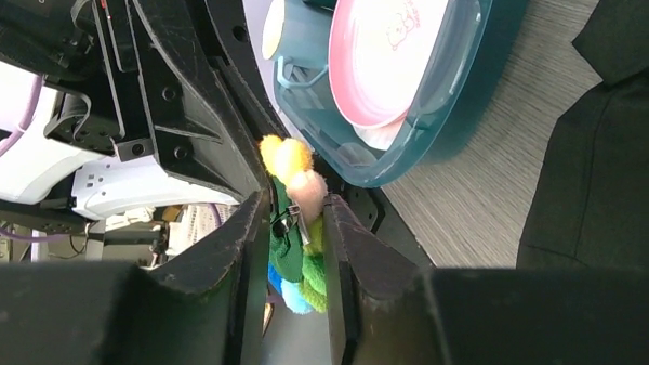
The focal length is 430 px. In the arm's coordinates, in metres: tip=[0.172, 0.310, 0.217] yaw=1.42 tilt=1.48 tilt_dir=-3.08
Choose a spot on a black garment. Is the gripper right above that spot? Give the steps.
Black garment: pixel (587, 221)
Where the gripper would land: (639, 254)
Error right in the image ≈ -0.020 m
Error up in the image ≈ 0.023 m
Image right, in the arm's axes = (cos(yaw), sin(yaw)) = (cos(1.42), sin(1.42)) = (0.150, 0.989)
Image up, in the arm's axes = (-sin(yaw), cos(yaw)) = (-0.989, 0.150)
Move = error right × image right + error up × image up = -0.020 × (0.150, 0.989) + 0.023 × (-0.989, 0.150) = (-0.026, -0.016) m
New position = tip + move = (0.172, 0.310) + (-0.026, -0.016) = (0.146, 0.294) m
Distance to move = √((-0.026)² + (-0.016)²) = 0.031 m
Lined up (within 0.02 m)? 0.031 ≥ 0.02, so no
